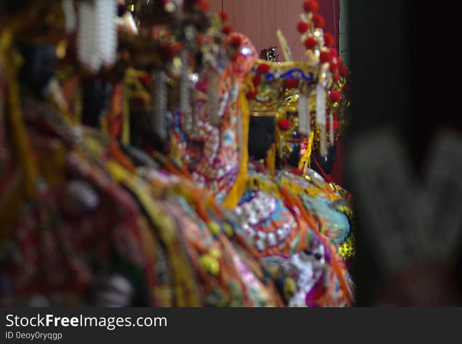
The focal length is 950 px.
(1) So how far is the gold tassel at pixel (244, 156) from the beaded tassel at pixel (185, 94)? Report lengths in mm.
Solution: 194 mm
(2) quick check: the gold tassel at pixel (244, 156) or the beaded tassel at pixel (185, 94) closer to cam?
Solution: The beaded tassel
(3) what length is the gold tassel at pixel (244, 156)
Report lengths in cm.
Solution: 13.5 cm
